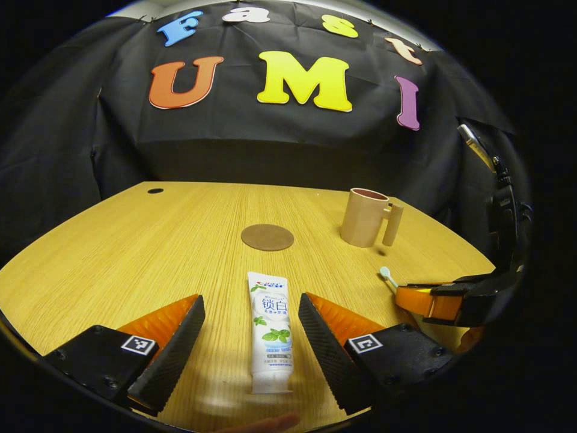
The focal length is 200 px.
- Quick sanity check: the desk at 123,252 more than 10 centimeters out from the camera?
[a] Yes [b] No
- a
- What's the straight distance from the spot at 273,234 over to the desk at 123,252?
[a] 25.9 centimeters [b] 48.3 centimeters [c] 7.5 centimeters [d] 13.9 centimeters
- a
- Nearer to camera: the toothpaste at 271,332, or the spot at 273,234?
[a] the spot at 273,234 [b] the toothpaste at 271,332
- b
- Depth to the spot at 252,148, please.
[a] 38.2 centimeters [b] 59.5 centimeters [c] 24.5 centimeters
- b
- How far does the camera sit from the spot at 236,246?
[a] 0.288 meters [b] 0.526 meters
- a
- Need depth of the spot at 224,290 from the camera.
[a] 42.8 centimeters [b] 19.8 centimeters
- b
